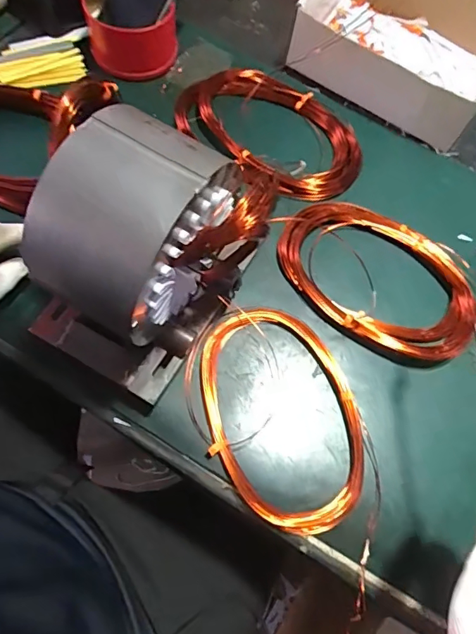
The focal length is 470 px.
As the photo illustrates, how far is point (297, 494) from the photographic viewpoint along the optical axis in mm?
425

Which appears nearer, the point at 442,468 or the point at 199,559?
the point at 442,468

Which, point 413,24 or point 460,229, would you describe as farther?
point 413,24

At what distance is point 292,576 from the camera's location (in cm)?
109.3

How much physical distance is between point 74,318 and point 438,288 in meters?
0.372

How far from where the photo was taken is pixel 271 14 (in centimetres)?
65.4

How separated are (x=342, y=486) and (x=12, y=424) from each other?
406mm

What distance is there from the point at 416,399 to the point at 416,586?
0.533 ft

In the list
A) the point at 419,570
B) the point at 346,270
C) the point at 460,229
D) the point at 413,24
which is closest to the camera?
the point at 419,570

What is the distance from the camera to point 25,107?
0.541 metres

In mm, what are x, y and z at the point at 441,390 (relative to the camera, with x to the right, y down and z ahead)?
(200, 72, 463)

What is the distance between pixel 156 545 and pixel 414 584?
0.933 ft

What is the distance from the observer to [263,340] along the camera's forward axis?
473mm

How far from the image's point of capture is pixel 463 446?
1.470 ft

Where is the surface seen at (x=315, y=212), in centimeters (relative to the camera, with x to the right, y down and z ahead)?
(8.5, -11.5, 51.9)

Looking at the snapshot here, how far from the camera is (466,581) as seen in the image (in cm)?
30.1

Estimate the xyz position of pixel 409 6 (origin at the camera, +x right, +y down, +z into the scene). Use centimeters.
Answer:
(24.5, -44.3, 67.3)

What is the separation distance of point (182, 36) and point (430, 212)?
0.400m

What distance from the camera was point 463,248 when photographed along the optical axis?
547mm

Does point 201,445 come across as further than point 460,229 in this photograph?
No

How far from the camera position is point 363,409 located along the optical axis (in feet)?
1.535

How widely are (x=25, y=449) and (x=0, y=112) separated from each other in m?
0.400

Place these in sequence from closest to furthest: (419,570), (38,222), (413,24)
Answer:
1. (38,222)
2. (419,570)
3. (413,24)
